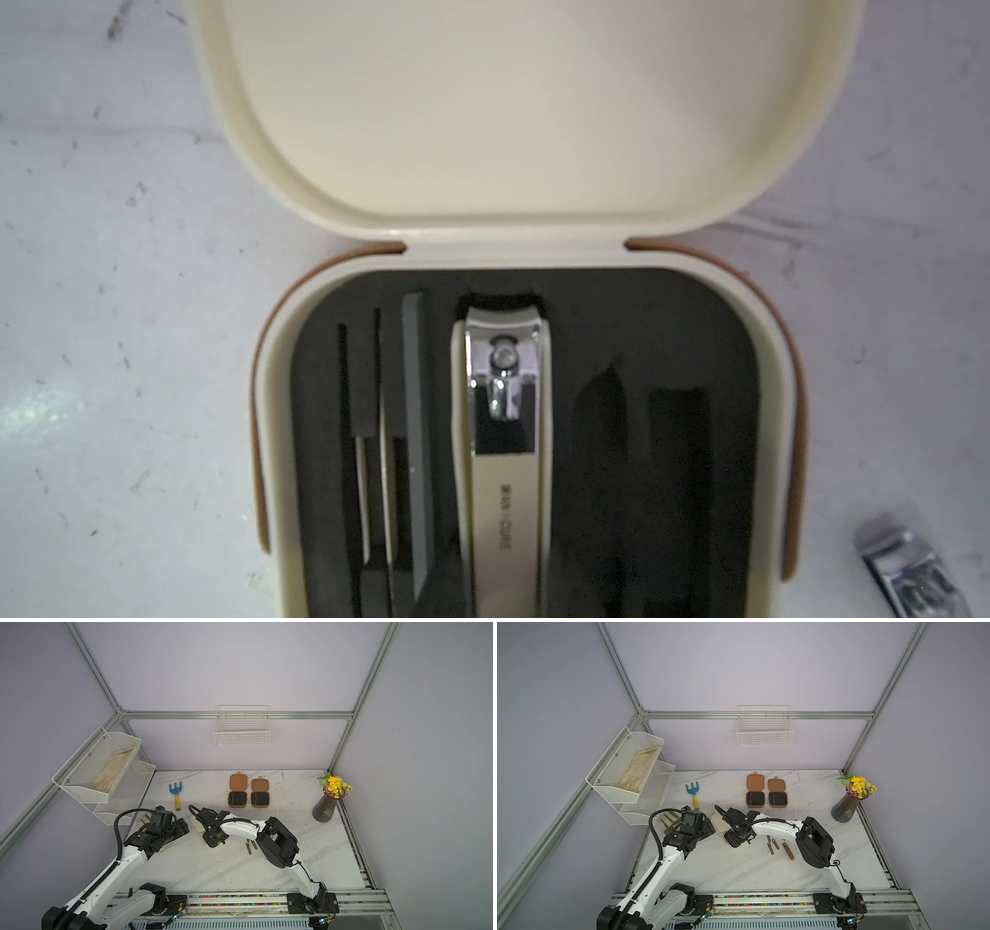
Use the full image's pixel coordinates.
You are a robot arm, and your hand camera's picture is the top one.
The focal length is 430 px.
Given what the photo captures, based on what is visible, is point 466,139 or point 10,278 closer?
point 466,139

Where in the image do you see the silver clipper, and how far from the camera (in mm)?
(504, 479), 83 mm

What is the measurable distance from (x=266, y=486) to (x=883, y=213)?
0.474ft

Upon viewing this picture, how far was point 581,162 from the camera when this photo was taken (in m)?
0.075

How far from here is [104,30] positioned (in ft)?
0.338

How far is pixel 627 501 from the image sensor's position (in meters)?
0.092

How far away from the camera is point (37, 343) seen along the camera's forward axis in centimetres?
11.2

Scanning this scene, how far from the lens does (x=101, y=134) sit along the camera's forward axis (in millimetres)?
105

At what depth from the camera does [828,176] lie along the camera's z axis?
9.4cm

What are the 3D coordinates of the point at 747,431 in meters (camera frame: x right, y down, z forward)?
(0.052, 0.024, 0.087)

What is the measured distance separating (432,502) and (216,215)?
81 mm

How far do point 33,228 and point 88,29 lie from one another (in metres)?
0.047

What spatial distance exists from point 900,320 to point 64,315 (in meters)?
0.202

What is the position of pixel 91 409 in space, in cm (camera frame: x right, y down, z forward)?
(-10.5, 2.5, 11.3)

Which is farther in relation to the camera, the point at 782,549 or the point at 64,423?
the point at 64,423

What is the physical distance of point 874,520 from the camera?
3.95 inches

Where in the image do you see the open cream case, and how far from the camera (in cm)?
(278, 491), 9.1 cm

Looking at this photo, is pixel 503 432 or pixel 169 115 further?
pixel 169 115

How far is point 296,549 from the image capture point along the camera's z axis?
95 mm
